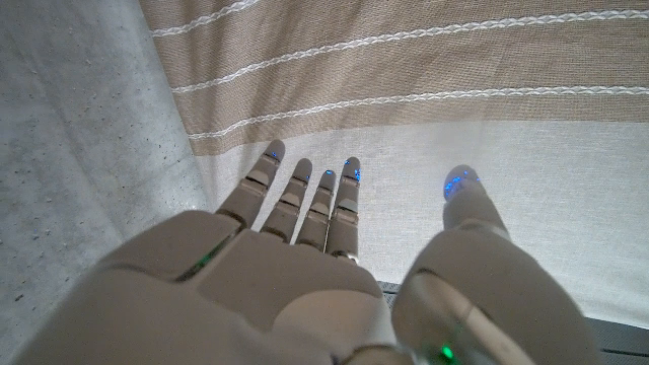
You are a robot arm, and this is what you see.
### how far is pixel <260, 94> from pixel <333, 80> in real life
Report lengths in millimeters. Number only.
173

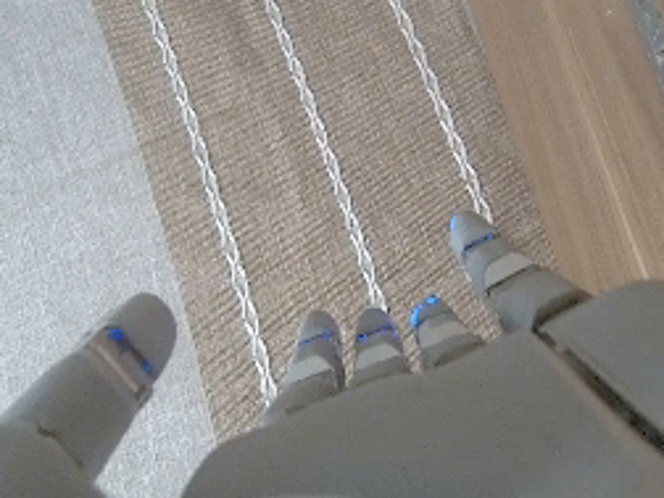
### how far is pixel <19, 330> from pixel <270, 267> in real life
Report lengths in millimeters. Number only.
221

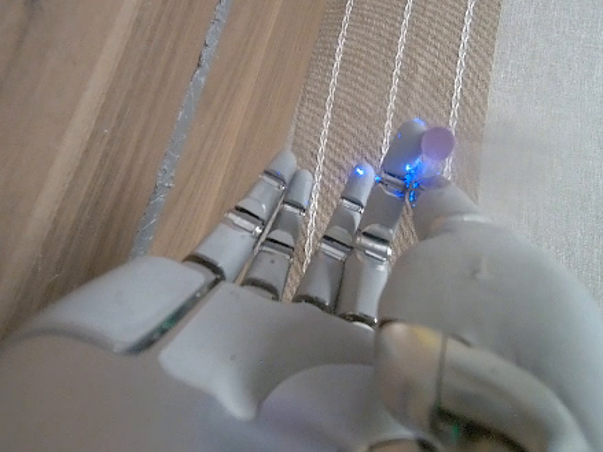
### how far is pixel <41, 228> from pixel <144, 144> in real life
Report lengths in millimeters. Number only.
84

